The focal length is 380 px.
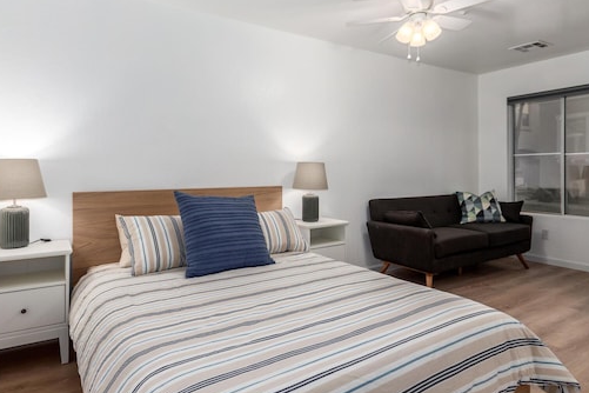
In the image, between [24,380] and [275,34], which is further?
[275,34]

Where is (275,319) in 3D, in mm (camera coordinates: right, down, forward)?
(-80, 506, 1597)

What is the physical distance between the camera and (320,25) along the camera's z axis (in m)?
3.39

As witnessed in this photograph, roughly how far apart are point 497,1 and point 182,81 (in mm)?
2571

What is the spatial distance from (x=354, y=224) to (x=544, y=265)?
99.4 inches

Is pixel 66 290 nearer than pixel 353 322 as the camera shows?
No

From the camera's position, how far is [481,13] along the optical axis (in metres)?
3.18

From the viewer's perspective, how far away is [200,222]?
2.37 metres

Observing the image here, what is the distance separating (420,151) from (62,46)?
391 centimetres

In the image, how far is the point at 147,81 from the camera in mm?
2874

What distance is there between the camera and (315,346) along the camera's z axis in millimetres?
1358

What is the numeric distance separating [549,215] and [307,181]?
3316mm

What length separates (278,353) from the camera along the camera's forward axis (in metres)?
1.30

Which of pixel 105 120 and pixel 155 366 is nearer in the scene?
pixel 155 366

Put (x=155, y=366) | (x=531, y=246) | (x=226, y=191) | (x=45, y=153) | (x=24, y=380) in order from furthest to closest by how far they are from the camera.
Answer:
(x=531, y=246)
(x=226, y=191)
(x=45, y=153)
(x=24, y=380)
(x=155, y=366)

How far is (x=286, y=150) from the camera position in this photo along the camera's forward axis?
3674 millimetres

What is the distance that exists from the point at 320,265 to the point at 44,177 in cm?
196

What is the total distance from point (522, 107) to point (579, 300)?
2.68 meters

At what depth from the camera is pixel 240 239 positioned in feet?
7.97

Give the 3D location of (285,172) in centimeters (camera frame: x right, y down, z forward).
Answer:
(-9, -24, 367)

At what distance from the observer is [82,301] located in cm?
210

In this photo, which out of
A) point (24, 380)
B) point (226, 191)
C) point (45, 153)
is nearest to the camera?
point (24, 380)

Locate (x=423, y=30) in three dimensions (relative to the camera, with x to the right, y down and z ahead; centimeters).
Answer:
(94, -122, 275)
